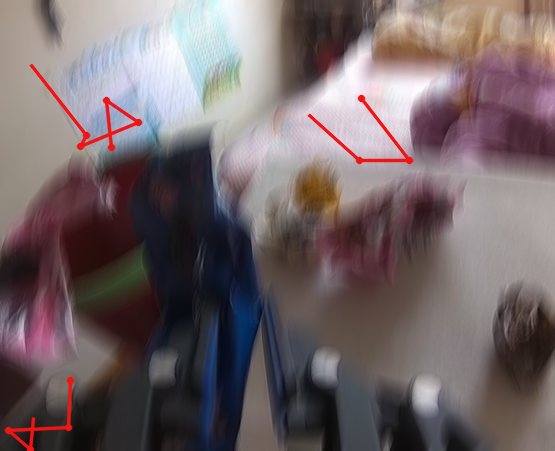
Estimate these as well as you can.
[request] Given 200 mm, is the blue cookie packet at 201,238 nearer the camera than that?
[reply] Yes.
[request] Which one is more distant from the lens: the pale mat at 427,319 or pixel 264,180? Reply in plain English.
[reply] Between the pale mat at 427,319 and pixel 264,180, the more distant from the lens is pixel 264,180.
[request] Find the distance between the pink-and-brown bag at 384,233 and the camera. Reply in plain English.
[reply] The pink-and-brown bag at 384,233 lies at roughly 206 mm from the camera.
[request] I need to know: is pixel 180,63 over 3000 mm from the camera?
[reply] No.
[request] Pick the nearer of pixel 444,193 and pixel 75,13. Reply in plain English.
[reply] Comparing pixel 444,193 with pixel 75,13, the nearer to the camera is pixel 444,193.
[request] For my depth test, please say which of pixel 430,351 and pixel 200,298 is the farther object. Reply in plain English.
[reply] In terms of distance to the camera, between pixel 430,351 and pixel 200,298 the larger belongs to pixel 430,351.
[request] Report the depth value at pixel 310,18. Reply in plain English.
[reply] Looking through the camera, pixel 310,18 is about 2393 mm away.
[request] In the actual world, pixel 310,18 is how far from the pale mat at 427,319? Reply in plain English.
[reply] The distance of pixel 310,18 from the pale mat at 427,319 is about 2827 mm.
